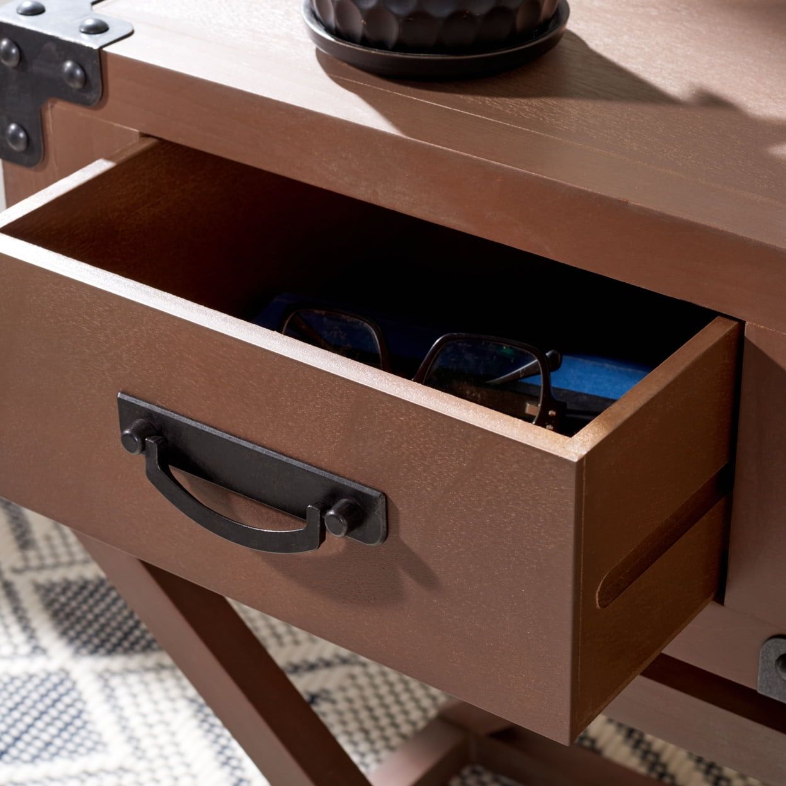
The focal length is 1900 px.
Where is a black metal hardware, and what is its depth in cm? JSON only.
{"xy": [249, 482], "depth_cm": 77.5}
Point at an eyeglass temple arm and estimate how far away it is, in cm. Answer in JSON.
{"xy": [529, 368], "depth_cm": 88.6}
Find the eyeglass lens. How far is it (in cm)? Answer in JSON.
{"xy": [489, 376], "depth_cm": 89.4}
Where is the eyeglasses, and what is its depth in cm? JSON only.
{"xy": [447, 364], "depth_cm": 89.4}
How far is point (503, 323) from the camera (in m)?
0.99
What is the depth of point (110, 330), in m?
0.78
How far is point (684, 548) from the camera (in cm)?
77.4
